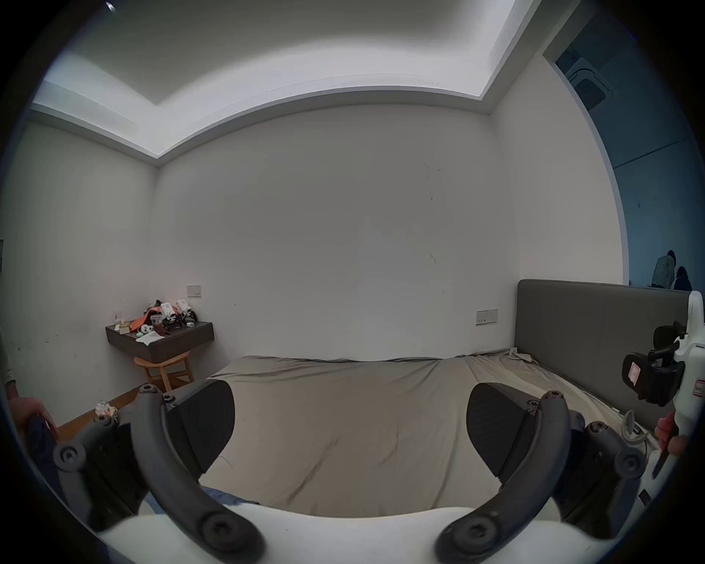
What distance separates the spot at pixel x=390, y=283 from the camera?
1213 mm.
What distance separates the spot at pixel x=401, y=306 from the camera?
1214 mm.
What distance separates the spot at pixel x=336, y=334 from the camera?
1280 mm.
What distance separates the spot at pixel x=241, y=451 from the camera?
453 mm.
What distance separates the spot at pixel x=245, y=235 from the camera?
1308 mm.
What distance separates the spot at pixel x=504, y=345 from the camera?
1130 mm.
